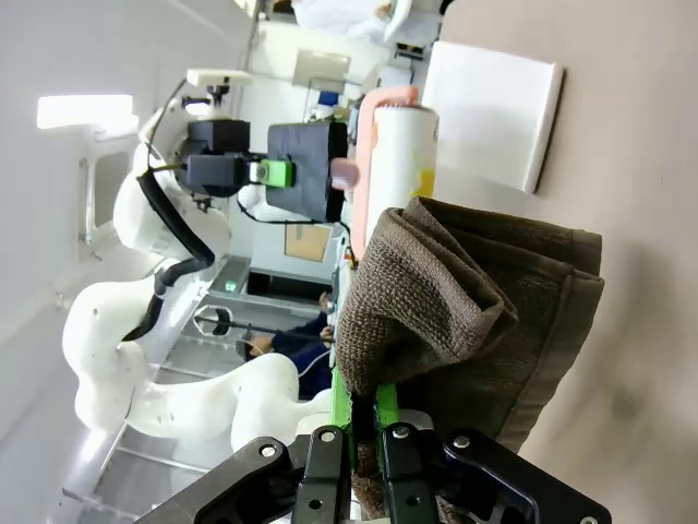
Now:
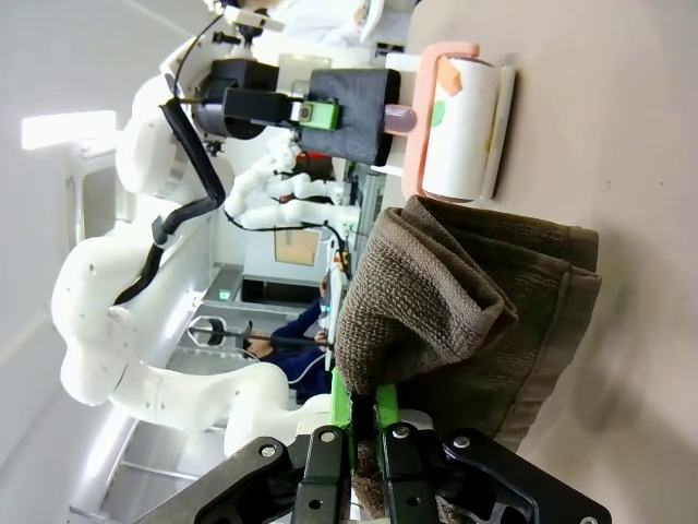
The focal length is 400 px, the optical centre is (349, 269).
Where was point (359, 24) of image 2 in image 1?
[383, 21]
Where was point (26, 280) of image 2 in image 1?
[33, 259]
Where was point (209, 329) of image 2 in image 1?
[215, 318]
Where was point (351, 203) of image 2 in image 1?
hidden
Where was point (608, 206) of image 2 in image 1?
[659, 205]
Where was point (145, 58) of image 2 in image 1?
[164, 45]
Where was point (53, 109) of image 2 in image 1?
[70, 90]
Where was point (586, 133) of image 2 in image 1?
[637, 133]
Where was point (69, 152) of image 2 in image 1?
[83, 133]
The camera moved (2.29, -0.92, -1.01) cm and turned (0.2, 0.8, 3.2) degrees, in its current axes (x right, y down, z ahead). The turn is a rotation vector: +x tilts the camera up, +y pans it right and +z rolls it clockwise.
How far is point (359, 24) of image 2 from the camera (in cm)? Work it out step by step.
In image 1: (383, 21)
Lens distortion: too large to triangulate
Depth ≈ 154.8 cm
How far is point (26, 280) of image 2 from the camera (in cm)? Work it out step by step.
In image 1: (33, 259)
Lens distortion: too large to triangulate
Depth ≈ 174.0 cm
